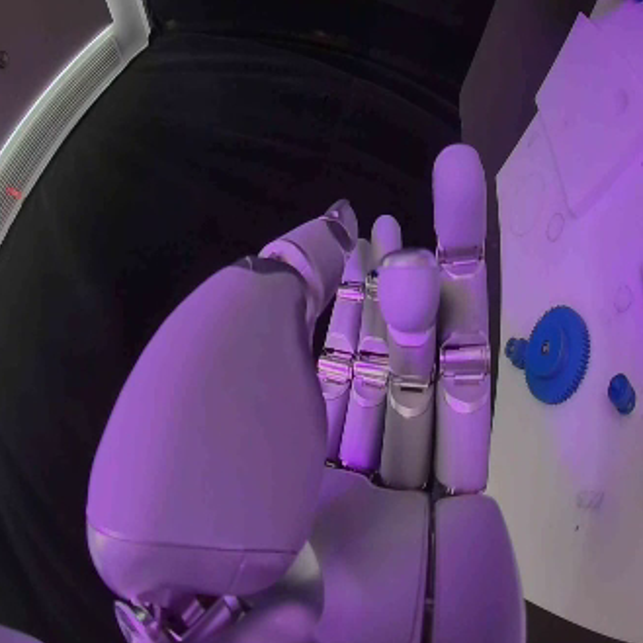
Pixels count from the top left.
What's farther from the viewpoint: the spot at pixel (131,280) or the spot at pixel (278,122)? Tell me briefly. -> the spot at pixel (278,122)
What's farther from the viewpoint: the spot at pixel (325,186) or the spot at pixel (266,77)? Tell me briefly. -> the spot at pixel (266,77)
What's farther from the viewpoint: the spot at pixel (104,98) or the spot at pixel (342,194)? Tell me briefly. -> the spot at pixel (104,98)
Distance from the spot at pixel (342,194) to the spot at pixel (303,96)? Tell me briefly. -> Around 38.3 cm.
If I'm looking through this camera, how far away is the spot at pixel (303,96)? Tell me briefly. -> Roughly 79.2 cm from the viewpoint.
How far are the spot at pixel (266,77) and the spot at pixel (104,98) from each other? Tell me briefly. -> Looks like 86.0 cm.
